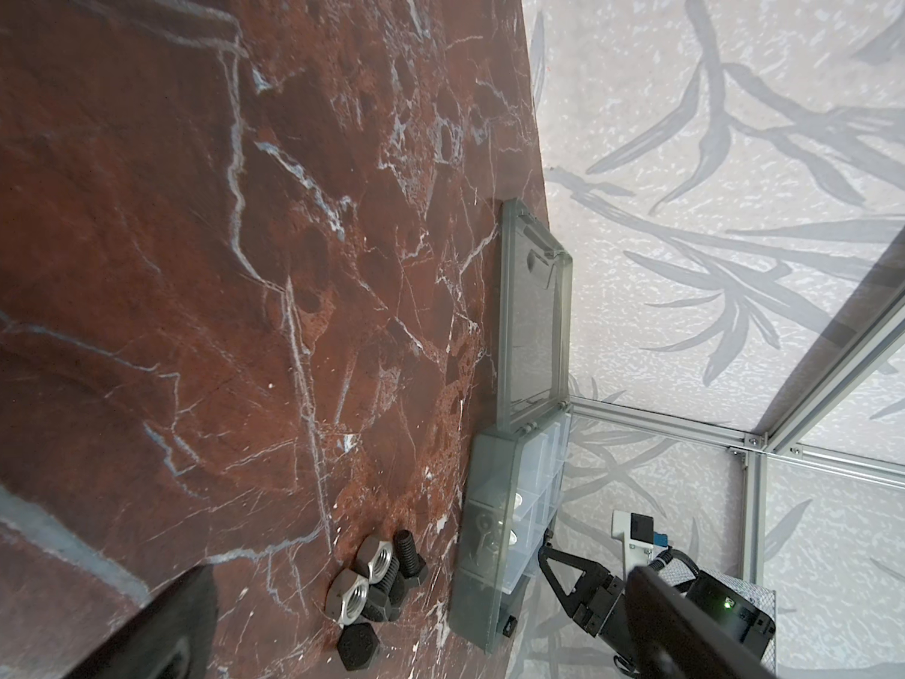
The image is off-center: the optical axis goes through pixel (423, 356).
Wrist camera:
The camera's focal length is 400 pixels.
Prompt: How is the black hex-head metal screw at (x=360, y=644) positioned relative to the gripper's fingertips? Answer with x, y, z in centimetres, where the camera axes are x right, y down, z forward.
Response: -3.7, 10.6, 14.4

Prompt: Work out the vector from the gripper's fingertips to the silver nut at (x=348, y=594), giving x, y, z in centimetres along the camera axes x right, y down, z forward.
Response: -4.1, 7.0, 12.9

